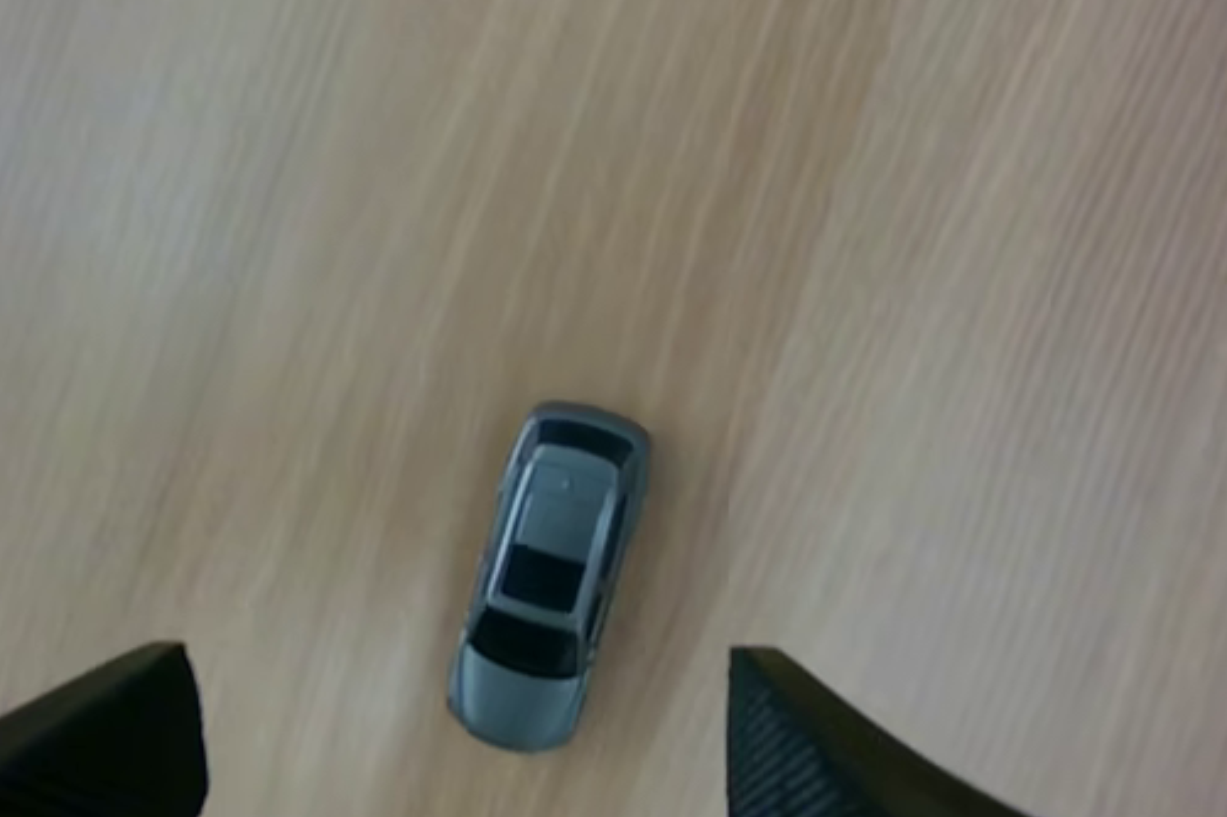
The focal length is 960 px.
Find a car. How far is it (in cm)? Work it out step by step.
Position in the image: (575, 484)
Edges: (499, 747), (595, 409)
Size in pixels = sqrt((595 - 499)^2 + (747 - 409)^2) = 351 px
Real size ≈ 6.8 cm
Depth = focal length * real size / size in pixels = 960 * 6.8 / 351 = 18.6 cm
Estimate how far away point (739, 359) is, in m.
0.19
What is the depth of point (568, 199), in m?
0.19
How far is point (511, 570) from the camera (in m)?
0.18
